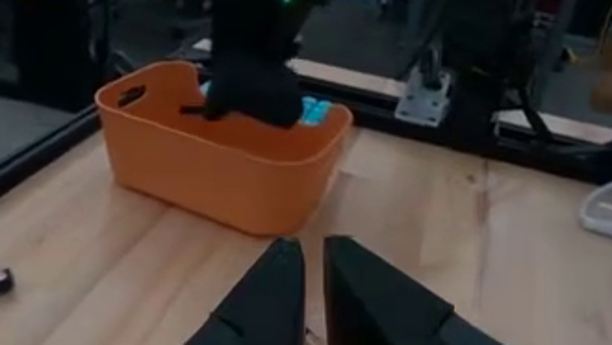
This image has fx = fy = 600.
> For the log: distance between pixel (99, 292) and pixel (97, 62)? (in inches)
84.3
> For the log: distance between pixel (323, 321) and pixel (447, 210)? (in inches)
8.1
> For the log: distance between pixel (253, 106) and pixel (562, 91)? (in inches)
131.2
> what is the distance from camera to pixel (97, 62) minus the distance to pixel (99, 292)
(in inches)
76.8
> Is distance camera to pixel (562, 91) smaller than 80 inches?
No
> What is the distance between the camera and pixel (253, 106)? (in inches)
15.1
> Which lies at a shorter distance from the camera: pixel (32, 88) or pixel (323, 321)?
pixel (323, 321)
> Is the separation between pixel (447, 210) and the camera under 50 inches?
Yes
